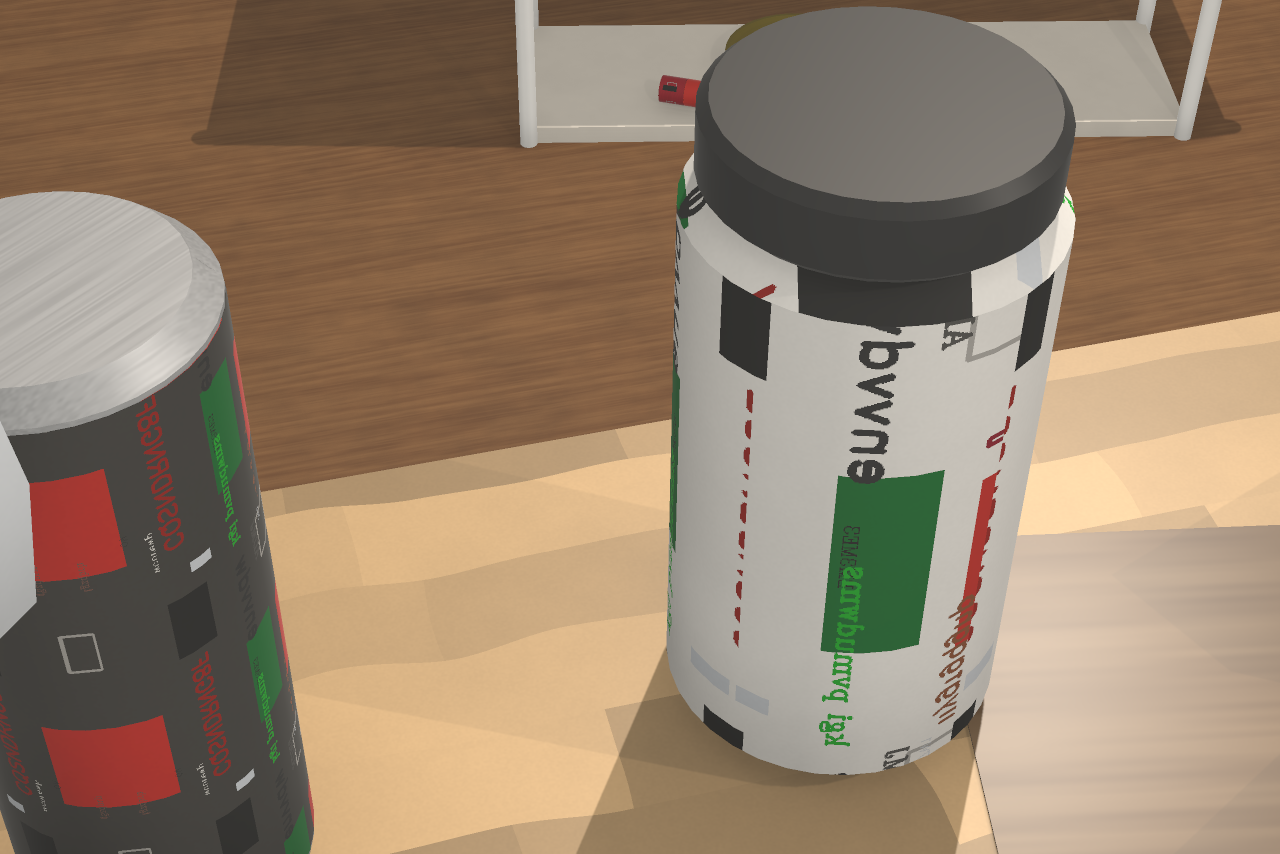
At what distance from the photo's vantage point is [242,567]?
1.015 feet

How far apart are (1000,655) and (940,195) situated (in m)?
0.14

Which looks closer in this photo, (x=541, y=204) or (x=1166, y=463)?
(x=1166, y=463)

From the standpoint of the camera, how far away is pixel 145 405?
10.77 inches

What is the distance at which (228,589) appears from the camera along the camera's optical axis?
307mm

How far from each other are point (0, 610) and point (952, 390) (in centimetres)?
16.0

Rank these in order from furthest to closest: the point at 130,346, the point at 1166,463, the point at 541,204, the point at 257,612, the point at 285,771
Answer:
the point at 541,204, the point at 1166,463, the point at 285,771, the point at 257,612, the point at 130,346

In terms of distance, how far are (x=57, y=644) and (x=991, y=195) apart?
0.15 metres

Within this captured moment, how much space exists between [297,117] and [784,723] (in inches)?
64.83

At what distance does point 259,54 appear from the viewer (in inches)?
79.68

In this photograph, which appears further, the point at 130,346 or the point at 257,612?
the point at 257,612

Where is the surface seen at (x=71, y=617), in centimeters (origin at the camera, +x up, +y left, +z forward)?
(-2.8, 8.3, 29.2)

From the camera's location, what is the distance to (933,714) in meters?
0.38

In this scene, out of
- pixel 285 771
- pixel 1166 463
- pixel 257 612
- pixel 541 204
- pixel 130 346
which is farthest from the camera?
pixel 541 204

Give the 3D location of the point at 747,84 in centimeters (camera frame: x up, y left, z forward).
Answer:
(5.5, -1.7, 31.9)

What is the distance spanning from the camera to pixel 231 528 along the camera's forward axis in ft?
0.99

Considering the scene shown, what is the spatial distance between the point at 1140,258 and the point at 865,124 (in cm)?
153.1

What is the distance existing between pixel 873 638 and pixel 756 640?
0.85 inches

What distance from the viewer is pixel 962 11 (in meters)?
2.10

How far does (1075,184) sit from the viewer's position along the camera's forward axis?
1.86m

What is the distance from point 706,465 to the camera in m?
0.34

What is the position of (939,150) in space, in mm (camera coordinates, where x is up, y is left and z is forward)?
(42, -46, 306)
